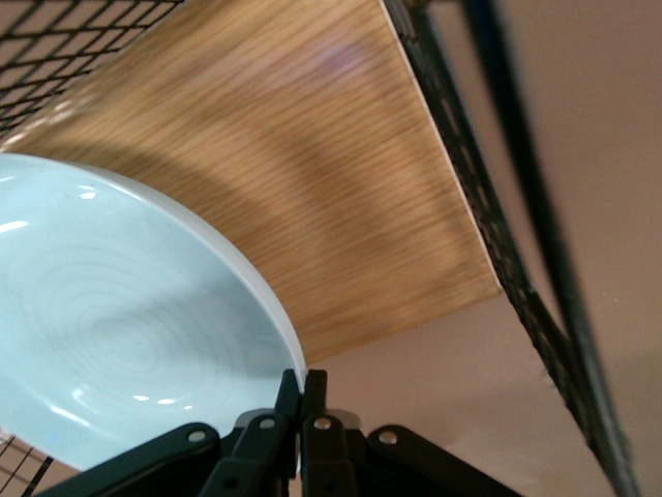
How far from the camera would you say the wooden shelf near x=341, y=207 is?
(A) 6.1 inches
(B) 4.1 inches
(A)
Compare the depth of pixel x=347, y=107 and pixel x=582, y=53; which is closer to the camera?
(A) pixel x=582, y=53
(B) pixel x=347, y=107
(B)
What's the z-distance of pixel x=212, y=210 from the camera?
(A) 6.2 inches
(B) 9.5 inches
(A)
How far off is pixel x=349, y=315 from whoever took this picture?
(A) 4.6 inches
(B) 3.0 inches
(C) 7.2 inches
(C)
